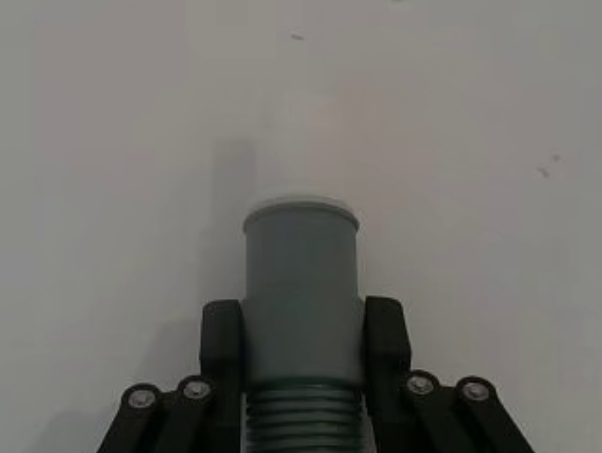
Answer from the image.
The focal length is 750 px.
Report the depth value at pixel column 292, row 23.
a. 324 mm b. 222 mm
b
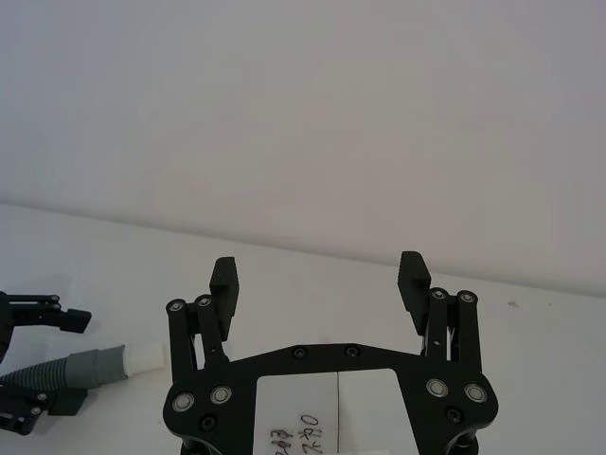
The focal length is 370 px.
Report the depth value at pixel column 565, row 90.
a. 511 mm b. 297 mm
b
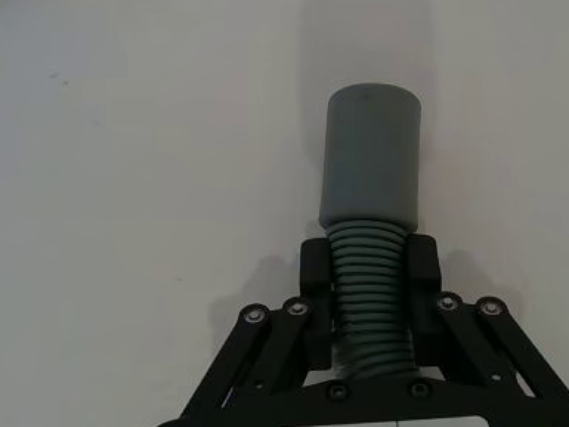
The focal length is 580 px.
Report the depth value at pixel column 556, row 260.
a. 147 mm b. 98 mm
a
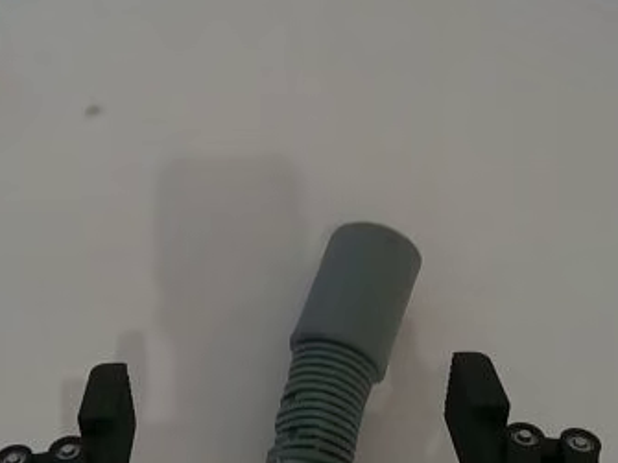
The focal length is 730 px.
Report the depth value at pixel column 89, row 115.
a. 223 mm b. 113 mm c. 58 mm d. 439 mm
a
